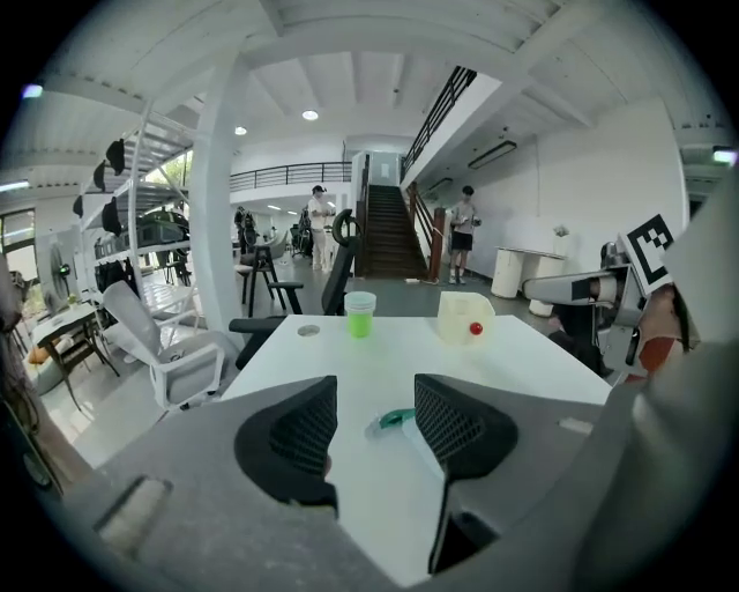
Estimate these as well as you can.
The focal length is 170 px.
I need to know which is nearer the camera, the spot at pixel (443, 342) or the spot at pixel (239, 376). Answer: The spot at pixel (239, 376).
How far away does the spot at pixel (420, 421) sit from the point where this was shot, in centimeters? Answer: 8.3 cm.
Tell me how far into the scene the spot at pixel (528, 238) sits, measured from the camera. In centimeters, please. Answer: 213.4 cm.
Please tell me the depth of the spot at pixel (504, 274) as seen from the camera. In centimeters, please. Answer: 223.6 cm.
